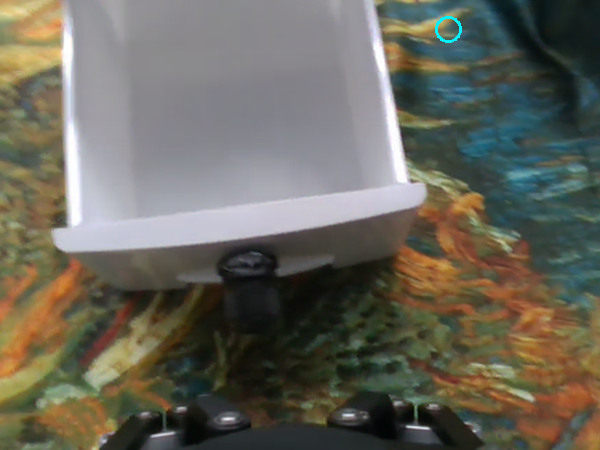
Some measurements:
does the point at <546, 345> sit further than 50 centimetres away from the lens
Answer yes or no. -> no
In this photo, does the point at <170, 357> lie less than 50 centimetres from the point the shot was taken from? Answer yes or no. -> yes
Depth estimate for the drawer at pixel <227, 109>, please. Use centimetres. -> From where the picture was taken, the drawer at pixel <227, 109> is about 39.8 centimetres away.
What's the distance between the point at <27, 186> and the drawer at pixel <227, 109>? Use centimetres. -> distance from the point at <27, 186> to the drawer at pixel <227, 109> is roughly 13.2 centimetres
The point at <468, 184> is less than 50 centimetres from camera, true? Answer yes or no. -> yes
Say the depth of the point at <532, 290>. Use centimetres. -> The depth of the point at <532, 290> is 35.9 centimetres.
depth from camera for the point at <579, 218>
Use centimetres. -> The camera is separated from the point at <579, 218> by 37.4 centimetres.
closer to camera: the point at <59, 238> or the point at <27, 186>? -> Comparing the point at <59, 238> with the point at <27, 186>, the nearer to the camera is the point at <59, 238>.
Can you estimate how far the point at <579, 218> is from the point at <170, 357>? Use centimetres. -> Taking depth into account, the point at <170, 357> and the point at <579, 218> are 25.2 centimetres apart.
